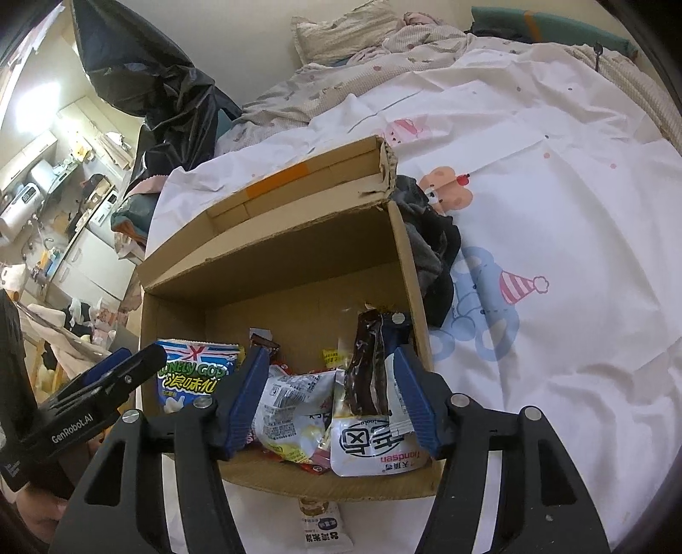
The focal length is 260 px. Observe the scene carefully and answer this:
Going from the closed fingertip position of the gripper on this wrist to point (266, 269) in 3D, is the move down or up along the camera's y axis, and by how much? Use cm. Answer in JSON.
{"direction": "up", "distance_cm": 5.0}

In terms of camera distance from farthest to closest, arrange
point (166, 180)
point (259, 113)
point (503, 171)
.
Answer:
1. point (259, 113)
2. point (166, 180)
3. point (503, 171)

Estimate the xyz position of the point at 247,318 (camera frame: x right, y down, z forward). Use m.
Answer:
(-0.099, 0.041, 0.303)

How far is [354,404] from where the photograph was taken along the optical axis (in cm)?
17.3

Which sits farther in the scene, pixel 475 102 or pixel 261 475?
pixel 475 102

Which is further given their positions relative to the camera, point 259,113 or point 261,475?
point 259,113

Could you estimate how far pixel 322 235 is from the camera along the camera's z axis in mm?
191

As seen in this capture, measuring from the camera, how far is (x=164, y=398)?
0.686 feet

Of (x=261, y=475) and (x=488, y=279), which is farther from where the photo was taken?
(x=488, y=279)

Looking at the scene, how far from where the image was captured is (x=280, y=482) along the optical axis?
0.146m

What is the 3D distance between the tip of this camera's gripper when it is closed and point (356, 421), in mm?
69

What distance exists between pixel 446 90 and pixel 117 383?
0.688 metres

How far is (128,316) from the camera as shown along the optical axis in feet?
5.952

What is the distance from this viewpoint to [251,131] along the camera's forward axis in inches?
30.27

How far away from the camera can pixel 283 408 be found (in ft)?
0.618

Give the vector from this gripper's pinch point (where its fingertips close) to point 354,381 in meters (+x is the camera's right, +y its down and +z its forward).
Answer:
(0.016, 0.034, 0.053)

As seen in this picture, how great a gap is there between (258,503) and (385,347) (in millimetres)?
225

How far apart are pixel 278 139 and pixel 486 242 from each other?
669 mm

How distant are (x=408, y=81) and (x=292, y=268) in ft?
2.157

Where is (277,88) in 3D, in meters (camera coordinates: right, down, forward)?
(-0.259, -0.963, 1.012)

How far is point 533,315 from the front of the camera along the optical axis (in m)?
0.181

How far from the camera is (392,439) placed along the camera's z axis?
0.490 feet

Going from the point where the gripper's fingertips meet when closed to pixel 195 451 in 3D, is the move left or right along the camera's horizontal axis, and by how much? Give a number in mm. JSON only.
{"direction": "left", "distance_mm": 38}

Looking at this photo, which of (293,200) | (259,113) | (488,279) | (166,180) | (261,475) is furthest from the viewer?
(259,113)

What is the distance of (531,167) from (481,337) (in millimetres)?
228

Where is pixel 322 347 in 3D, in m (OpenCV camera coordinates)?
(-0.007, 0.063, 0.253)

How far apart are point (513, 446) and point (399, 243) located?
120mm
